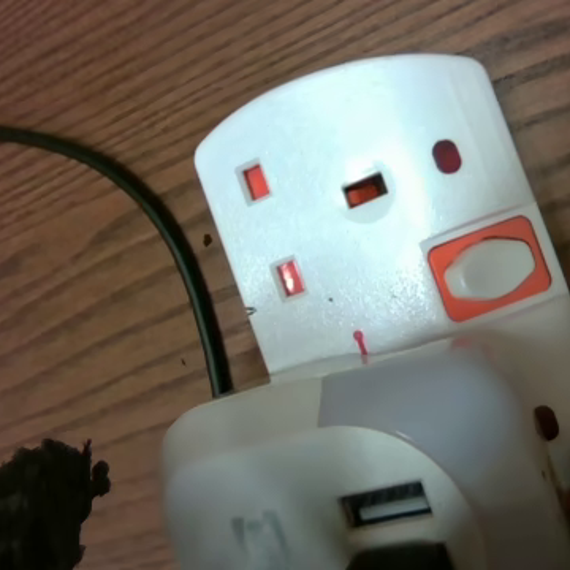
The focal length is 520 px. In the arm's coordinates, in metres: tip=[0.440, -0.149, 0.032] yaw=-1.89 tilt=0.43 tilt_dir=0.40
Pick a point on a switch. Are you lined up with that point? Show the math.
Switch: at (486, 271)
Where the gripper would land: (339, 471)
Offset right in the image ≈ 0.025 m
Offset up in the image ≈ 0.036 m
Image right, in the arm's axes = (cos(yaw), sin(yaw)) = (cos(-1.89), sin(-1.89)) = (-0.314, -0.949)
Image up, in the arm's axes = (-sin(yaw), cos(yaw)) = (0.949, -0.314)
Move = offset right × image right + offset up × image up = 0.025 × (-0.314, -0.949) + 0.036 × (0.949, -0.314) = (0.026, -0.035) m
New position = tip + move = (0.440, -0.149) + (0.026, -0.035) = (0.466, -0.184) m
Distance to move = √(0.026² + (-0.035)²) = 0.044 m
Lined up (within 0.02 m)? 0.044 ≥ 0.02, so no
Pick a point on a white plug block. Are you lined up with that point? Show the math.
White plug block: at (361, 459)
Where the gripper would land: (339, 471)
Offset right in the image ≈ 0.010 m
Offset up in the image ≈ 0.012 m
Image right, in the arm's axes = (cos(yaw), sin(yaw)) = (cos(-1.89), sin(-1.89)) = (-0.314, -0.949)
Image up, in the arm's axes = (-sin(yaw), cos(yaw)) = (0.949, -0.314)
Move = offset right × image right + offset up × image up = 0.010 × (-0.314, -0.949) + 0.012 × (0.949, -0.314) = (0.008, -0.013) m
New position = tip + move = (0.440, -0.149) + (0.008, -0.013) = (0.448, -0.162) m
Distance to move = √(0.008² + (-0.013)²) = 0.015 m
Lined up (within 0.02 m)? 0.015 < 0.02, so yes
